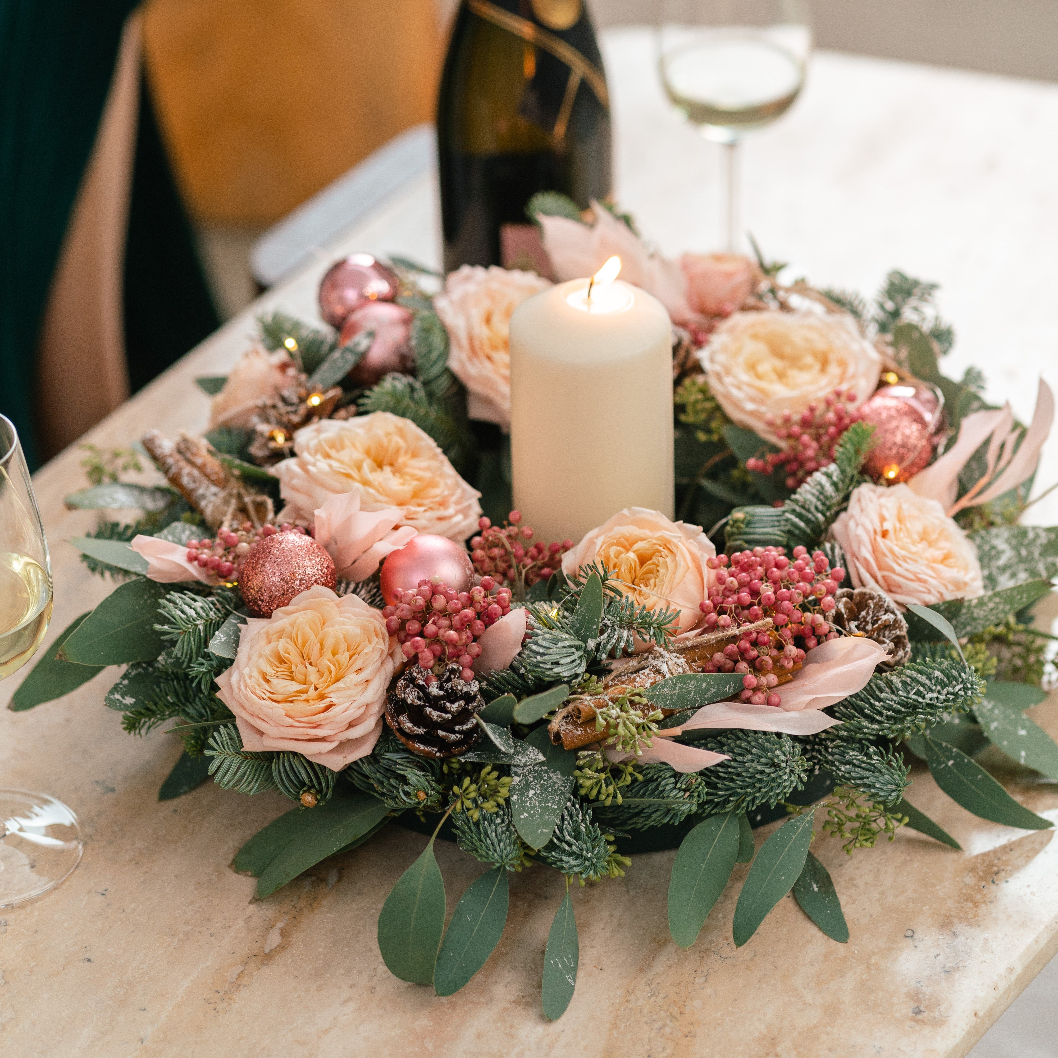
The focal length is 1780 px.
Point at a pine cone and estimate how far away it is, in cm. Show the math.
Location: (435, 712)
Opposite edges: (388, 697), (479, 727)
Apparent size = √((479 - 388)² + (727 - 697)²) = 96 px
True size ≈ 3.6 cm
Depth = focal length · true size / apparent size = 1780 · 3.6 / 96 = 66.8 cm
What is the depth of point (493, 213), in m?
1.082
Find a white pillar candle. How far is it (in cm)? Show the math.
Location: (591, 406)
Opposite edges: (580, 538), (612, 258)
Apparent size = √((612 - 580)² + (538 - 258)²) = 282 px
True size ≈ 11.7 cm
Depth = focal length · true size / apparent size = 1780 · 11.7 / 282 = 73.9 cm
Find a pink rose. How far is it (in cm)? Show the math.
Location: (312, 677)
Opposite edges: (249, 749), (376, 610)
Apparent size = √((376 - 249)² + (749 - 610)²) = 188 px
True size ≈ 7.2 cm
Depth = focal length · true size / apparent size = 1780 · 7.2 / 188 = 68.2 cm
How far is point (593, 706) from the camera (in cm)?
67.4
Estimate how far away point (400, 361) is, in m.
0.853
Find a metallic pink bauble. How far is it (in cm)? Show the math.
Location: (903, 430)
Opposite edges: (886, 484), (917, 382)
Apparent size = √((917 - 886)² + (484 - 382)²) = 107 px
True size ≈ 4.7 cm
Depth = focal length · true size / apparent size = 1780 · 4.7 / 107 = 78.2 cm
